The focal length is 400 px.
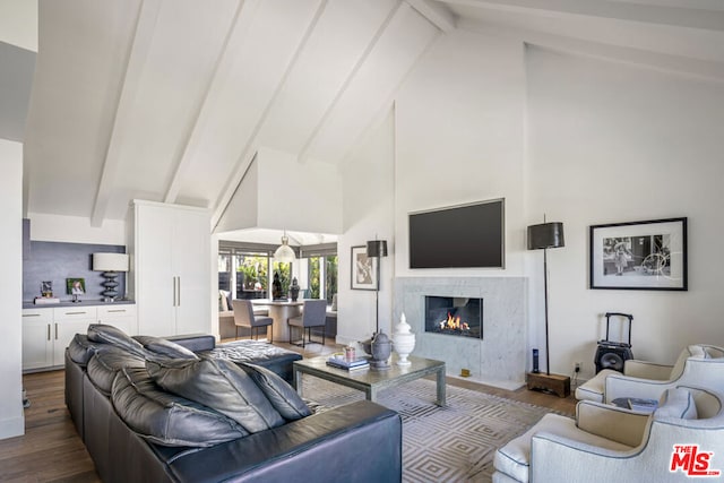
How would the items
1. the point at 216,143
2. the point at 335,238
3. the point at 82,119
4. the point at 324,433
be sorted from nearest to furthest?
1. the point at 324,433
2. the point at 82,119
3. the point at 216,143
4. the point at 335,238

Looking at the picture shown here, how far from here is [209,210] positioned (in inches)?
263

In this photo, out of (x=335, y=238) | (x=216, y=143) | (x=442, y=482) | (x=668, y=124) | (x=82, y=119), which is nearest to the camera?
(x=442, y=482)

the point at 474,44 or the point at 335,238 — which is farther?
the point at 335,238

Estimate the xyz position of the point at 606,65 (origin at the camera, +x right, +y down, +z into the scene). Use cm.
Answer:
(256, -185, 419)

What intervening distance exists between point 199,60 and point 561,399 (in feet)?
17.9

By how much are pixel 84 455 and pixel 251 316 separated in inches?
157

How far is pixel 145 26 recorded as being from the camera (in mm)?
4031

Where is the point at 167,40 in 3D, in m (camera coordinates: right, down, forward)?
(-2.12, -2.20, 4.37)

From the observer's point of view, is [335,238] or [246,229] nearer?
[246,229]

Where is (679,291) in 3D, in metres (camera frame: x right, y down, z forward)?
(2.92, 0.46, 3.69)

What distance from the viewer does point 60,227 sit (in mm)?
5938

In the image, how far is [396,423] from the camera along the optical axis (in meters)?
1.92

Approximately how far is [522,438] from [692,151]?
324cm

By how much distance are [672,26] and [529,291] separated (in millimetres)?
2825

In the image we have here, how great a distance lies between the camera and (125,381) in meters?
2.00

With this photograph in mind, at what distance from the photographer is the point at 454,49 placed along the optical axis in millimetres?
5434

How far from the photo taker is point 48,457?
281 centimetres

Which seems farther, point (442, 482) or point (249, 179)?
point (249, 179)

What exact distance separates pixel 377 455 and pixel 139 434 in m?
1.01

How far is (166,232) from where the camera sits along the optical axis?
6.20 meters

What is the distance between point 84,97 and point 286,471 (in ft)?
16.0

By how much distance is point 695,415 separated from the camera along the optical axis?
187 centimetres
